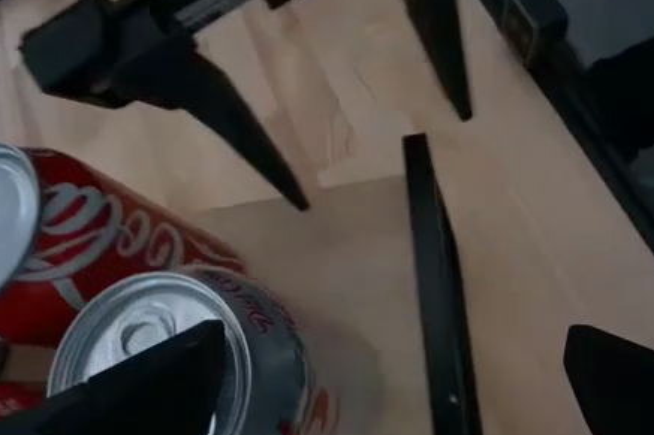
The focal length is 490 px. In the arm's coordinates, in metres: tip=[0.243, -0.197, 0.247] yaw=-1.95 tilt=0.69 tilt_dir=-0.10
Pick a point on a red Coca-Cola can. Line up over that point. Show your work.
Red Coca-Cola can: pixel (21, 230)
Where the gripper would land: (431, 377)
Error right in the image ≈ -0.101 m
Error up in the image ≈ 0.034 m
Image right, in the arm's axes = (cos(yaw), sin(yaw)) = (cos(-1.95), sin(-1.95)) = (-0.370, -0.929)
Image up, in the arm's axes = (-sin(yaw), cos(yaw)) = (0.929, -0.370)
Move = error right * image right + error up * image up = -0.101 * (-0.370, -0.929) + 0.034 * (0.929, -0.370) = (0.069, 0.081) m
Goal = tip + move = (0.243, -0.197) + (0.069, 0.081) = (0.312, -0.116) m
Distance to move = sqrt(0.069^2 + 0.081^2) = 0.106 m
Lined up to begin with (within 0.02 m)? 0.106 >= 0.02, so no
